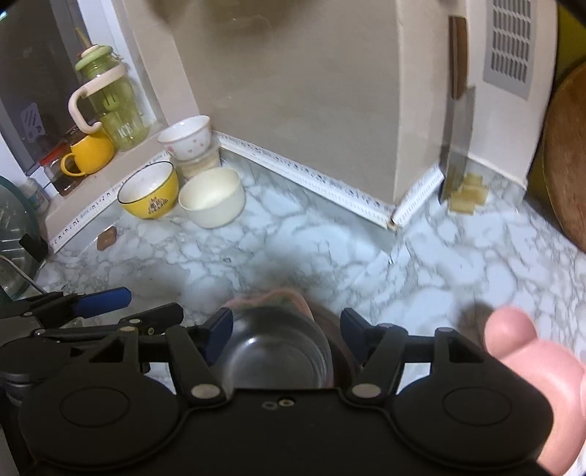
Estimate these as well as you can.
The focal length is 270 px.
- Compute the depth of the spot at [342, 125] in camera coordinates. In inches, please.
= 11.4
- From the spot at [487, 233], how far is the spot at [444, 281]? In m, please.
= 0.133
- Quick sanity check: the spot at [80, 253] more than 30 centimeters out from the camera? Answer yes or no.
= yes
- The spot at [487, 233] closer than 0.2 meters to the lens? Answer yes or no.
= no
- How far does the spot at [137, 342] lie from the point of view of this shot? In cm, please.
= 7.6
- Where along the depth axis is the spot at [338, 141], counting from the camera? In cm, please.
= 31.5
